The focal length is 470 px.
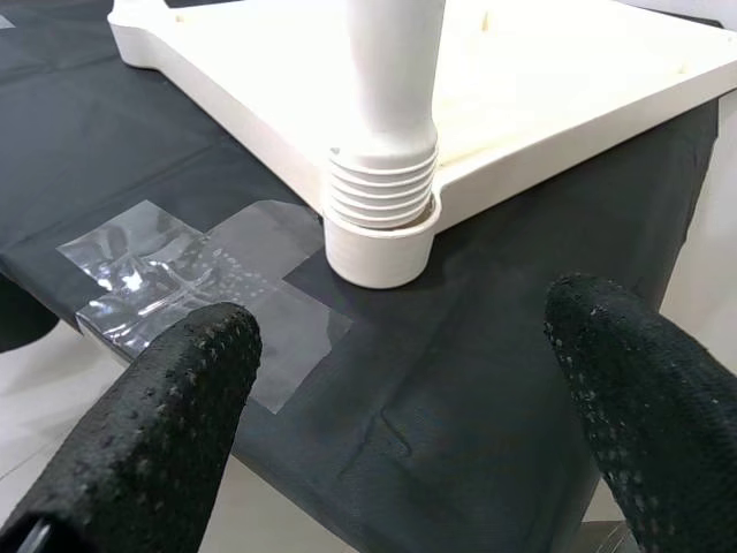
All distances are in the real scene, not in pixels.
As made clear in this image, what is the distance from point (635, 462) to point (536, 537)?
0.11 meters

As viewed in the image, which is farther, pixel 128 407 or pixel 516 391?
pixel 516 391

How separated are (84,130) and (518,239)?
0.927 ft

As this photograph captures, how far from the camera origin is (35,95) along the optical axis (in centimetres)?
33.2

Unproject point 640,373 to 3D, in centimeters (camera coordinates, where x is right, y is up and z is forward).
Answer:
(4.1, -1.6, 7.1)

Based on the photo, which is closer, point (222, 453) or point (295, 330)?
point (222, 453)

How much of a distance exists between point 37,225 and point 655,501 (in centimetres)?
28.2

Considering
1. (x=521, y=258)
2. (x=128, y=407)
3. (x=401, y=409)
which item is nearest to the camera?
(x=128, y=407)

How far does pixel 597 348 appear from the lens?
0.08 m

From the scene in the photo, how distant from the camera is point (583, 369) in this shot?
85 mm

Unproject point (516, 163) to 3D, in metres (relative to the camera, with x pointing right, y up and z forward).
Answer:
(0.077, 0.057, 0.251)

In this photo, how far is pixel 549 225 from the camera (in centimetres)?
26.7

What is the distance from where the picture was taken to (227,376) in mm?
82

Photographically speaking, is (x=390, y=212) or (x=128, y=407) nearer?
(x=128, y=407)

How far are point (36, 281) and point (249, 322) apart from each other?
0.18m

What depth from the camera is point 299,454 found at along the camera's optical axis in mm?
171

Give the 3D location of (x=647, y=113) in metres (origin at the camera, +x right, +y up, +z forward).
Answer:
(0.193, 0.109, 0.328)

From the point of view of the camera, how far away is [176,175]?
280 millimetres

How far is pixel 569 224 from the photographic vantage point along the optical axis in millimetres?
270

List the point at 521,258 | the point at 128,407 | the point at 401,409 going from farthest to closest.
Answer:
the point at 521,258 → the point at 401,409 → the point at 128,407

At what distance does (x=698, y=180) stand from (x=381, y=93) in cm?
28.9

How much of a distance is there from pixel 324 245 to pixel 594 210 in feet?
0.54

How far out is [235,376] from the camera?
85 mm
